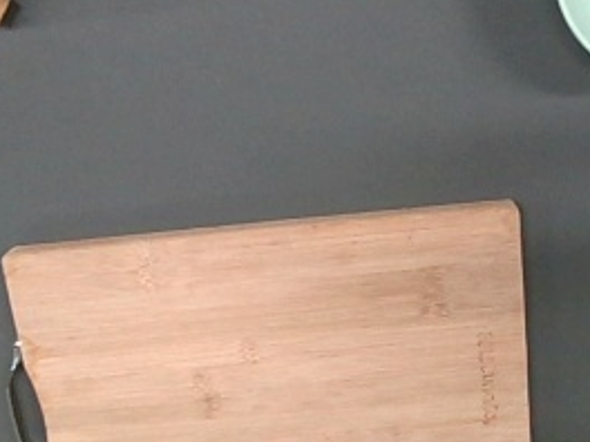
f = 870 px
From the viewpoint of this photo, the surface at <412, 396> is 0.58 metres away.
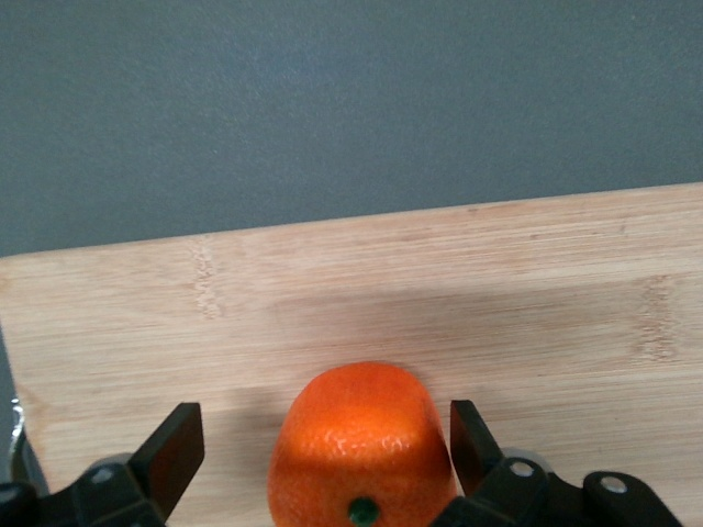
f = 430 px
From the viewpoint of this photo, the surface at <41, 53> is 0.18 metres away.
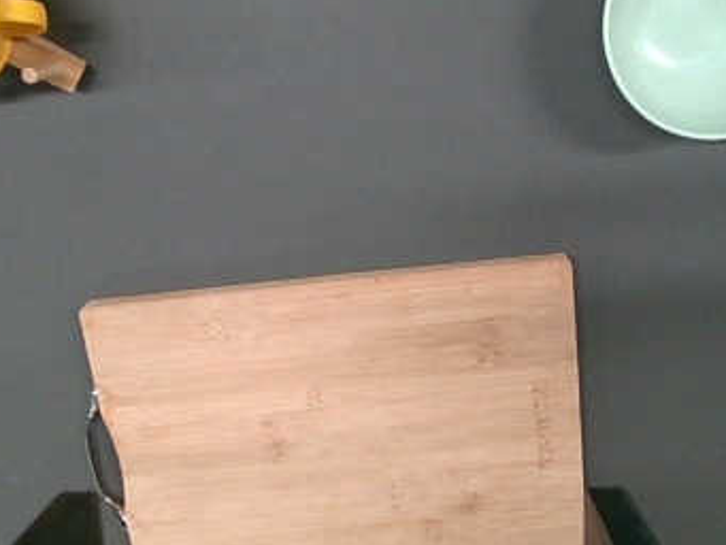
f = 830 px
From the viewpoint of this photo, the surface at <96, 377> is 0.58 metres away.
